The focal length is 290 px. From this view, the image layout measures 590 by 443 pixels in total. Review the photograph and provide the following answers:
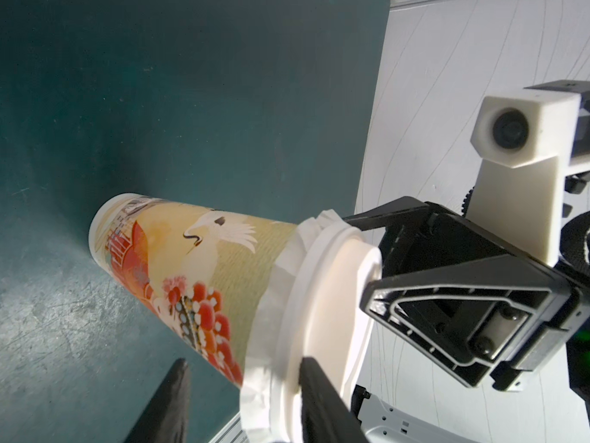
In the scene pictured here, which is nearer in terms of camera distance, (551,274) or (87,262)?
(551,274)

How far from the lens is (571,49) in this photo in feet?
1.97

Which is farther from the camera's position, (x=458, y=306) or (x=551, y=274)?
(x=458, y=306)

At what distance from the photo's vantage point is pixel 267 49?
31.1 centimetres

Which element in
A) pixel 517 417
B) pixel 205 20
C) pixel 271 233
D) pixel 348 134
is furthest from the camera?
pixel 517 417

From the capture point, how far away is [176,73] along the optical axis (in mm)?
216

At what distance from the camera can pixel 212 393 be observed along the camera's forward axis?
0.36 metres

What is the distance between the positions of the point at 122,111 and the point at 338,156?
1.424 feet

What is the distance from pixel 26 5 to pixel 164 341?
25.8 centimetres

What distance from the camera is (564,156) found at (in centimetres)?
16.2

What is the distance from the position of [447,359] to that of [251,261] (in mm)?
121

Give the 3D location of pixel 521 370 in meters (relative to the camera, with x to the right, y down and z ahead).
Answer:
(0.112, 0.070, 0.171)

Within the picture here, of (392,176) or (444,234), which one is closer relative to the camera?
(444,234)

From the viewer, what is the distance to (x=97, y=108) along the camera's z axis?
0.17 meters

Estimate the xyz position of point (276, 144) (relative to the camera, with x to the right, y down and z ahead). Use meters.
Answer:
(-0.026, -0.092, 0.367)

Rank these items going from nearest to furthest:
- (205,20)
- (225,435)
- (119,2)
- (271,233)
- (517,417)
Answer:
(271,233) → (119,2) → (205,20) → (225,435) → (517,417)

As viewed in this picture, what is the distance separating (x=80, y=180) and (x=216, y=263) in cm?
12.6

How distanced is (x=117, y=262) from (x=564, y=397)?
0.82 metres

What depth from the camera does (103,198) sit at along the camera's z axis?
0.605 feet

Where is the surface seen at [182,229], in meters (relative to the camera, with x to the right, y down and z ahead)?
(-0.057, 0.004, 0.139)

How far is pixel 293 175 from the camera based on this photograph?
1.391 feet

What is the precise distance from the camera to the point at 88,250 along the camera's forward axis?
0.599ft

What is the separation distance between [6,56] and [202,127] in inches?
5.66
